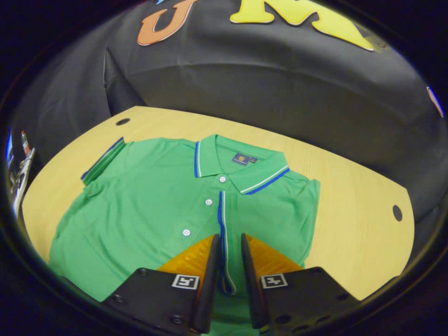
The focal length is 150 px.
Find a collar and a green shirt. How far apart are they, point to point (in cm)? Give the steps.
Collar: at (259, 174), depth ≈ 24.4 cm
Green shirt: at (178, 190), depth ≈ 21.1 cm
Gap in the image plane ≈ 12.7 cm
Depth gap = 24.4 - 21.1 = 3.3 cm
Distance = sqrt(gap in the image plane^2 + depth gap^2) = sqrt(12.7^2 + 3.3^2) = 13.1 cm
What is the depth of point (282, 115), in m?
0.34
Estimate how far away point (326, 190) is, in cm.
22.7
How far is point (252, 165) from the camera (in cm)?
25.8
